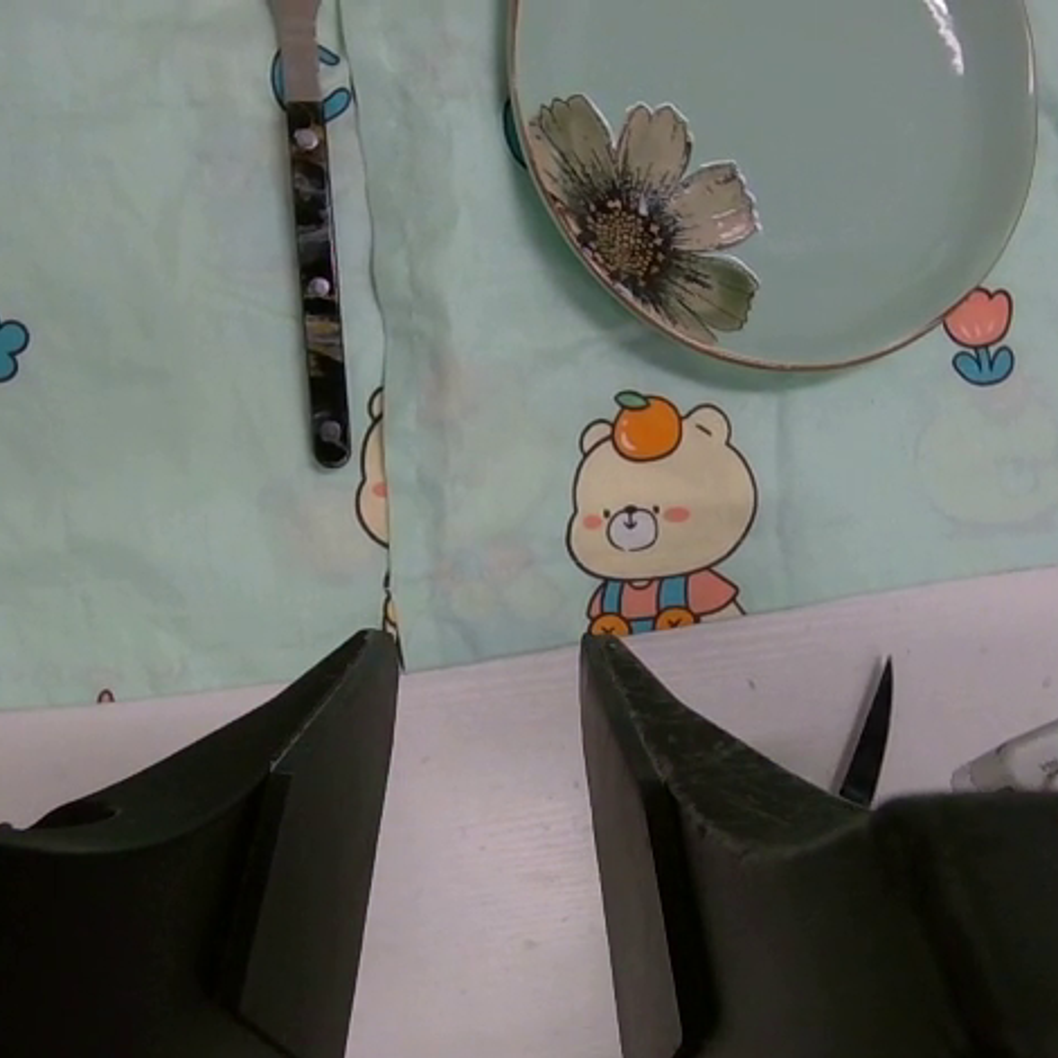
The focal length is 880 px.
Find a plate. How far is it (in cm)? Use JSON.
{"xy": [788, 178], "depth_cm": 32.0}
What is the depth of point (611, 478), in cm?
31.3
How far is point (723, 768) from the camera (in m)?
0.09
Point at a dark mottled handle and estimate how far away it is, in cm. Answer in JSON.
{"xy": [302, 113], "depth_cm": 28.0}
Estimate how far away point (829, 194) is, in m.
0.32
